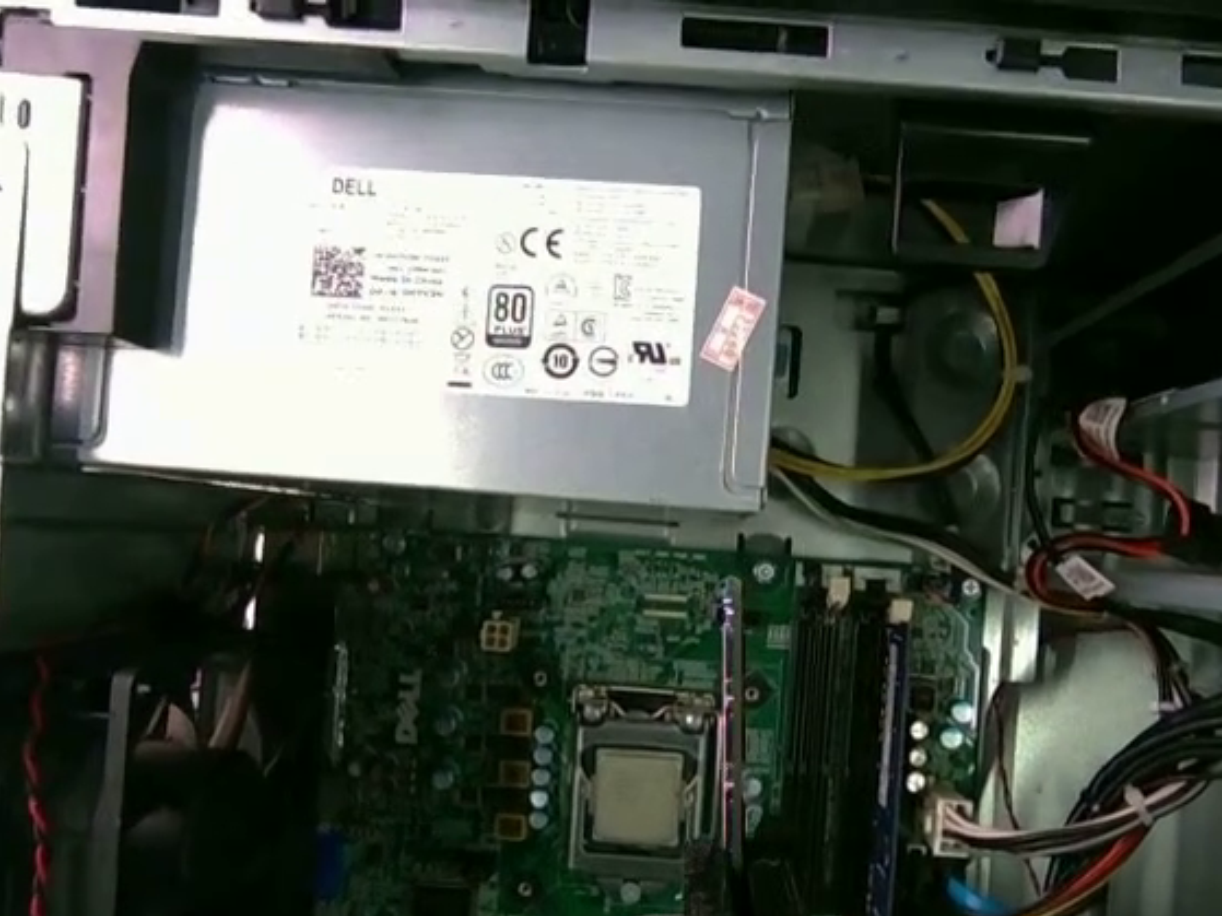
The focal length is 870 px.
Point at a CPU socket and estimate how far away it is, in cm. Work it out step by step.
Pixel: (643, 759)
Edges: (641, 880), (645, 689)
Apparent size = sqrt((645 - 641)^2 + (880 - 689)^2) = 191 px
Physical size: about 6.6 cm
Depth = focal length * physical size / apparent size = 870 * 6.6 / 191 = 30.1 cm
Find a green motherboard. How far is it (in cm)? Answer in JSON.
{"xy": [517, 788], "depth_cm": 30.5}
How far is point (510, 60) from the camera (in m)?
0.158
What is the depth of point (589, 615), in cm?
30.7
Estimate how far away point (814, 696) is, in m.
0.301
